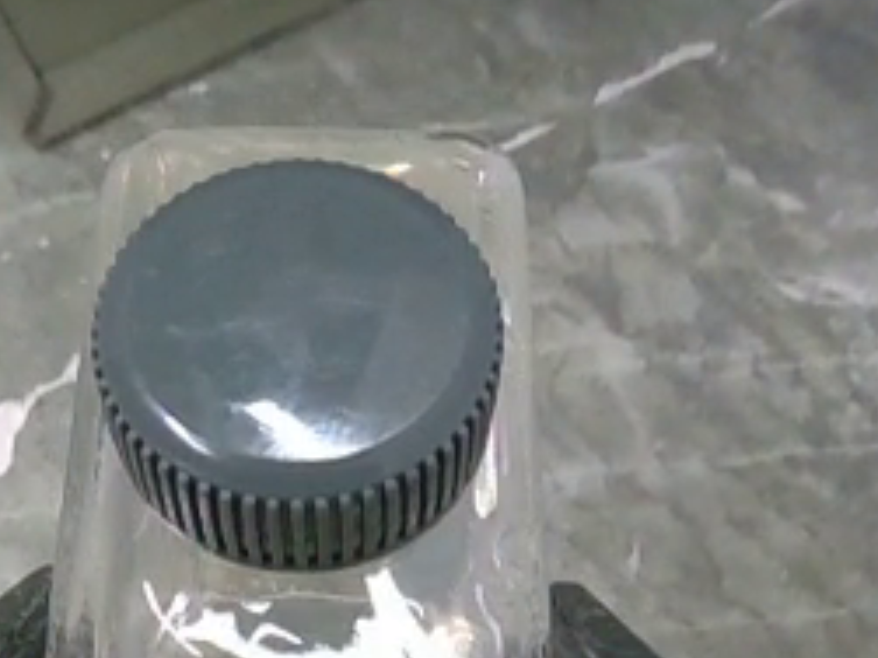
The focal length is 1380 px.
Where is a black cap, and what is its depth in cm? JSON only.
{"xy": [299, 334], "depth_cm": 11.2}
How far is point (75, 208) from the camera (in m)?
0.318
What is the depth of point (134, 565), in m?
0.121
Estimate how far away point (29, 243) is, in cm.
31.7
